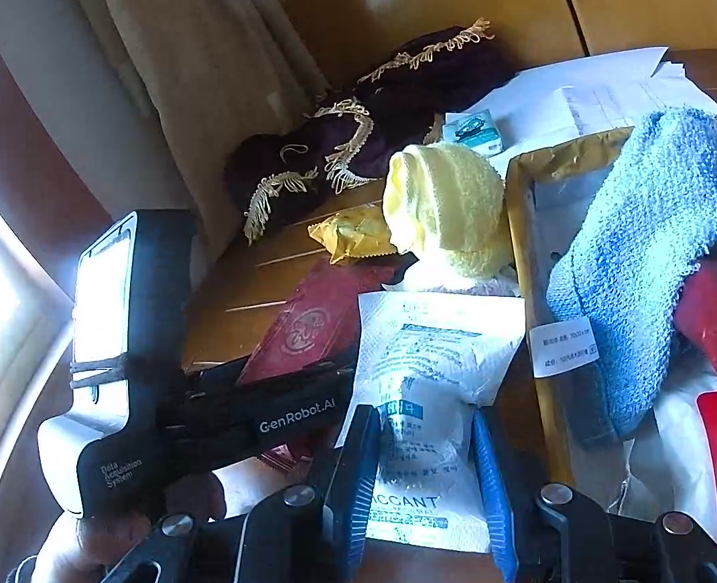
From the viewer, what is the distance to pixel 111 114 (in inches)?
16.58

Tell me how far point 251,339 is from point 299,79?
0.467m

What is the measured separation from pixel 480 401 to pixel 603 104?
1.190 feet

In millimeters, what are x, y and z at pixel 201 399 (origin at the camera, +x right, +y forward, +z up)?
(-59, 142, -39)

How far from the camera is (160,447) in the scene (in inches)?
4.89

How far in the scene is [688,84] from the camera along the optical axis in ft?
0.932

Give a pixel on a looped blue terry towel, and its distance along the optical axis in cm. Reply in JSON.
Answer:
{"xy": [647, 265], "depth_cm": 11.3}

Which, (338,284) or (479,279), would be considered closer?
(479,279)

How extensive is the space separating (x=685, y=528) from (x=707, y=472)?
0.052 m

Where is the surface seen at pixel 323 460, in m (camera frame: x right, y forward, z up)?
(-0.009, 0.093, -0.040)

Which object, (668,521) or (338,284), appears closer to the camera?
(668,521)

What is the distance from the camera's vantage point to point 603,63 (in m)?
0.396

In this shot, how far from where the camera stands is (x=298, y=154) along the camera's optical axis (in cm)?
48.7

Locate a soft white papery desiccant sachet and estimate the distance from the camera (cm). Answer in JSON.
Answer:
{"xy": [433, 372], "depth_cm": 12.0}

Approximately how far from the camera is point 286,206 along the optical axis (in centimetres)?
45.4

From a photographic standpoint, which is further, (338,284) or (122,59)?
(122,59)

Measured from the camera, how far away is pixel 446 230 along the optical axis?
0.615ft

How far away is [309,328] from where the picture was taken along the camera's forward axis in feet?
0.888

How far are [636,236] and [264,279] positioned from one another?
34.3 cm
